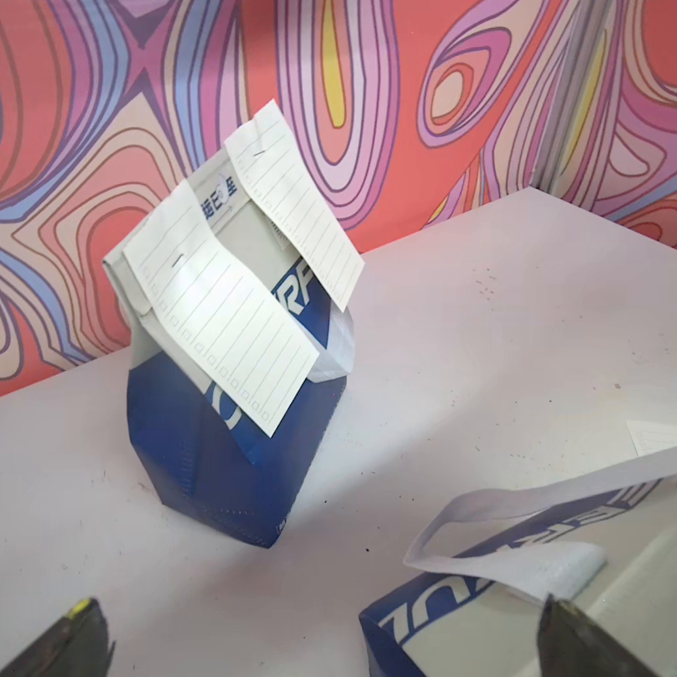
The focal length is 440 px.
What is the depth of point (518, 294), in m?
0.610
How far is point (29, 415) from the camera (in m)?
0.495
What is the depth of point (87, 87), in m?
0.423
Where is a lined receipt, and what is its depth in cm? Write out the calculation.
Pixel: (216, 308)
Opposite edges: (147, 219), (290, 403)
Span in the image = √((290 - 147)² + (403 - 219)²) = 233 px
True span ≈ 13.5 cm
Distance = focal length · true span / span in the image = 440 · 13.5 / 233 = 25.5 cm
